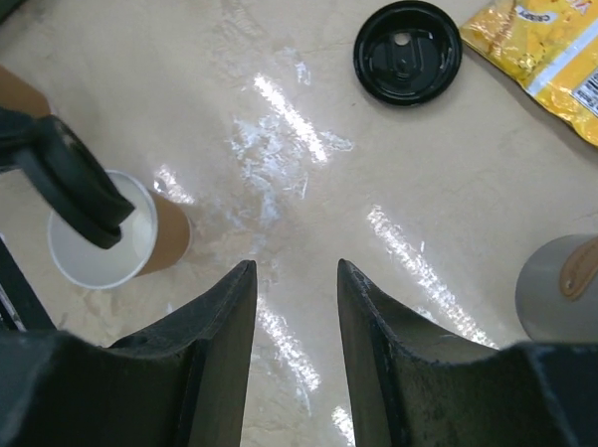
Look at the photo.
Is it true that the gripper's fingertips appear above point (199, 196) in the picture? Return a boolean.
false

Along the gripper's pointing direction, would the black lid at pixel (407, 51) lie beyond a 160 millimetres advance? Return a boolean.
true

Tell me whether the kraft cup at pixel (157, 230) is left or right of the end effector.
left

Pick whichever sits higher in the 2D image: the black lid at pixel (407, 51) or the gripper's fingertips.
the black lid at pixel (407, 51)

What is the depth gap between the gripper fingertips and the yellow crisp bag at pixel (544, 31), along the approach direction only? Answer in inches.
9.2 inches

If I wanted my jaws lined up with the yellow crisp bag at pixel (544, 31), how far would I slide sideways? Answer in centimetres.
right 19.8 centimetres

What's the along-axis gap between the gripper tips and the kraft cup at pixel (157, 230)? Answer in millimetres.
97 millimetres

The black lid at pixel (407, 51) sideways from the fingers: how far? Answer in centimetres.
right 9.6 centimetres

